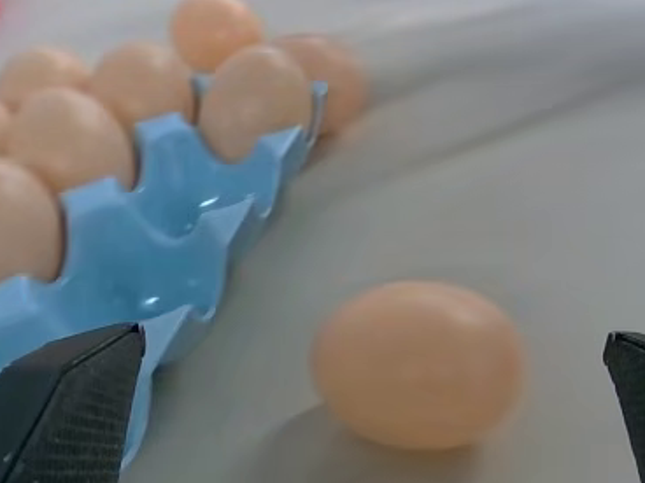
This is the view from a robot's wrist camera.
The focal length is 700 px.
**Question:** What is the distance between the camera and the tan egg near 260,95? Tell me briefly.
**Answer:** Somewhere near 241 millimeters.

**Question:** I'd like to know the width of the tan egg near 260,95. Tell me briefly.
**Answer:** It measures about 41 millimeters.

